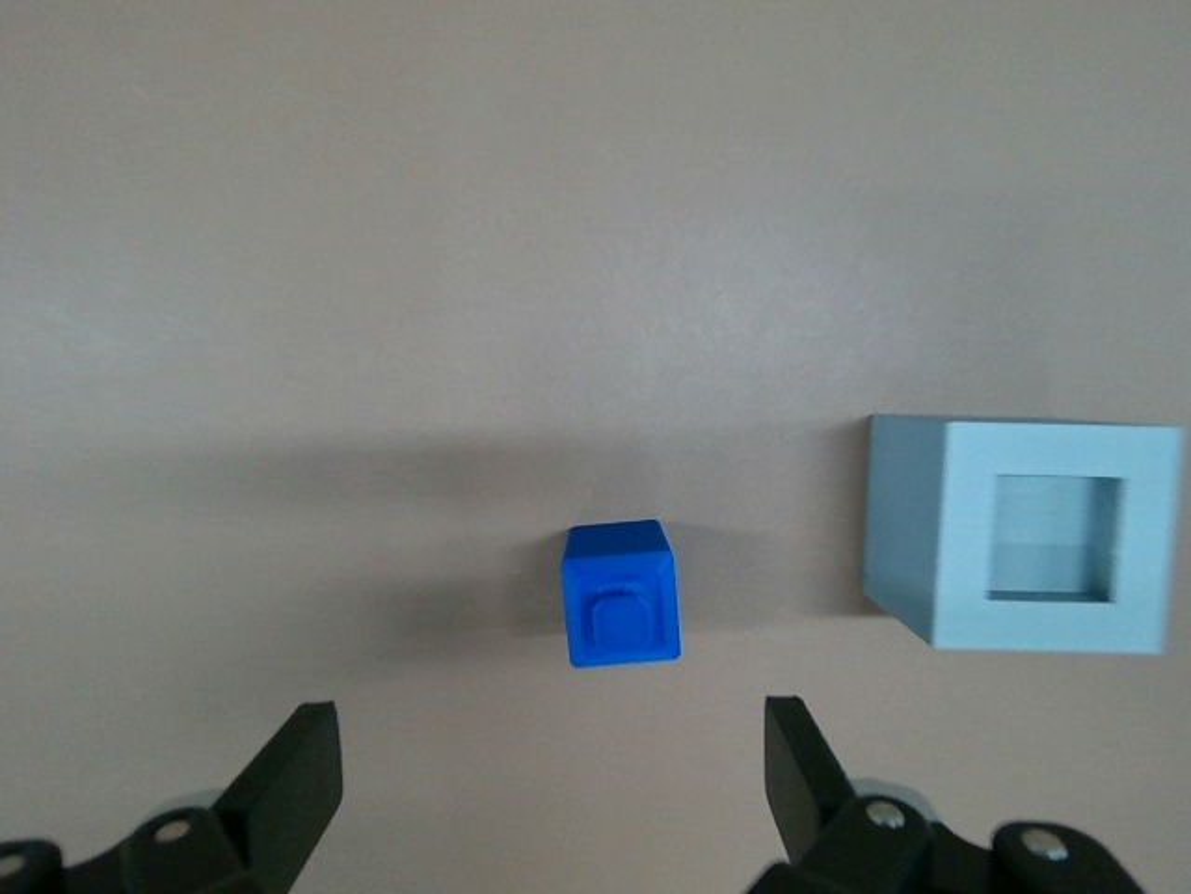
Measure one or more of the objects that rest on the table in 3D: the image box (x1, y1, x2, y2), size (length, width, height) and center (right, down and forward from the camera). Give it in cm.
light blue box: [863, 415, 1182, 654]; [9.6, 9.0, 8.2]; [17.8, 3.2, 31.6] cm
blue cube: [562, 520, 681, 667]; [4.7, 4.5, 8.1]; [1.1, 6.1, 32.0] cm

